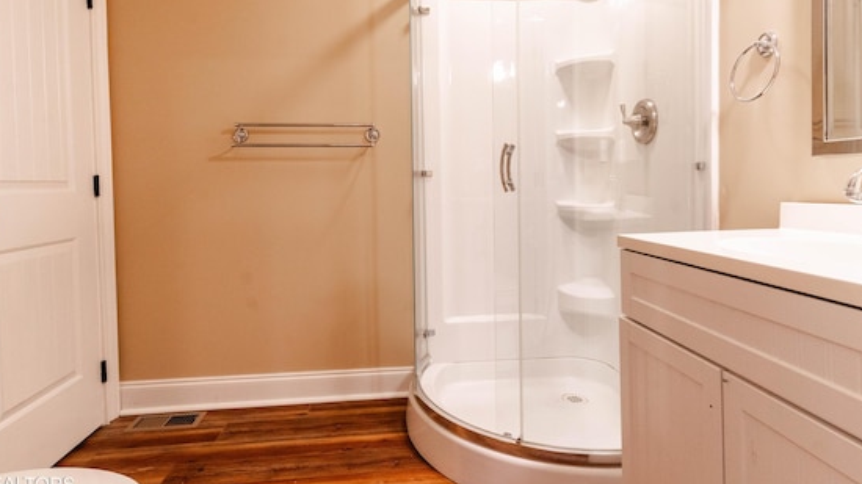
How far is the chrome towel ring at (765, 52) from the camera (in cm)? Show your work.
Endpoints: (775, 33), (736, 100)
Real size ≈ 21.3 cm
Apparent size = √((775 - 736)² + (100 - 33)²) = 78 px
Focal length ≈ 490 px
Distance from the camera = focal length × real size / apparent size = 490 × 21.3 / 78 = 133.8 cm
